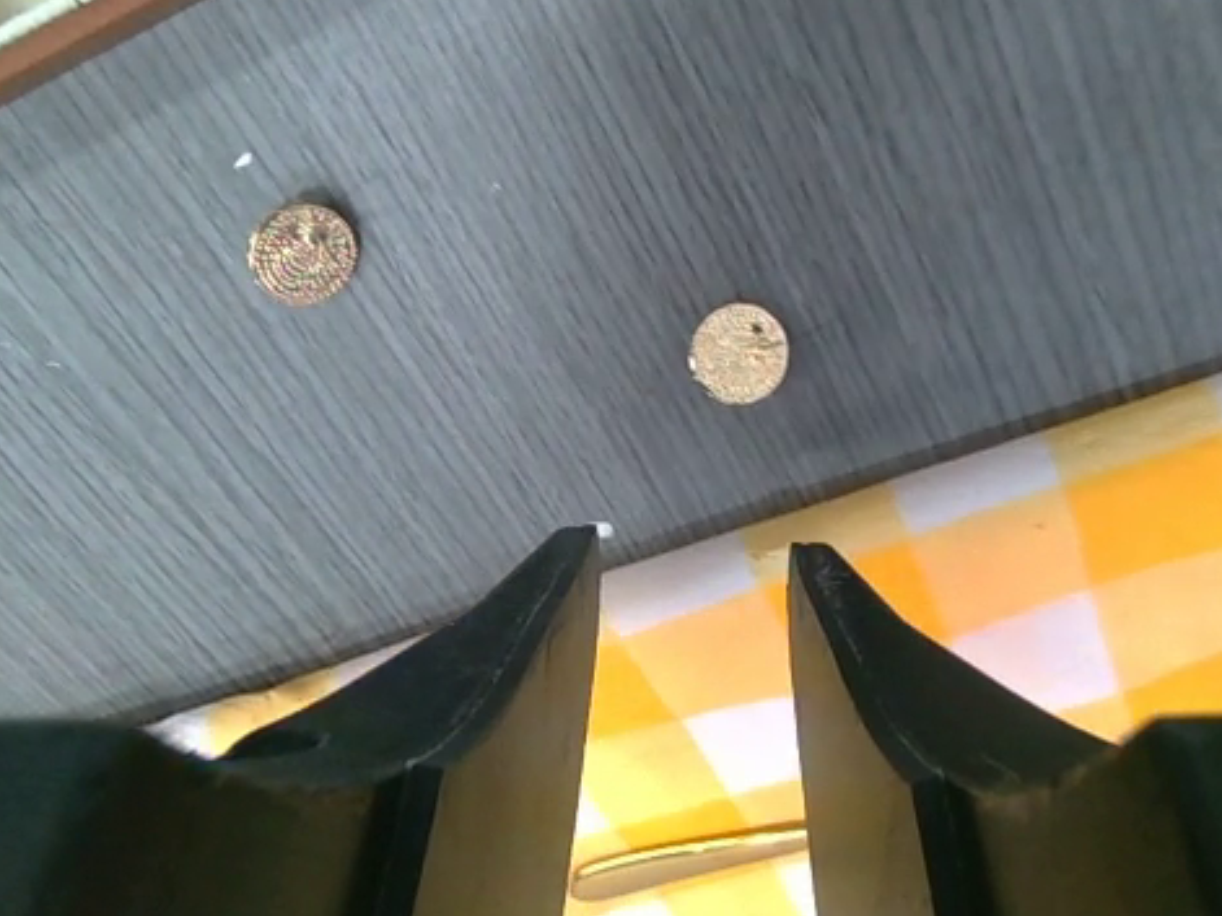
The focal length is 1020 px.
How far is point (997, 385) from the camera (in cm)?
16.4
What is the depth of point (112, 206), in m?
0.149
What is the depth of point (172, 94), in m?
0.142
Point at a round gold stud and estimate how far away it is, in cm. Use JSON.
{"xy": [302, 250], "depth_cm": 14.6}
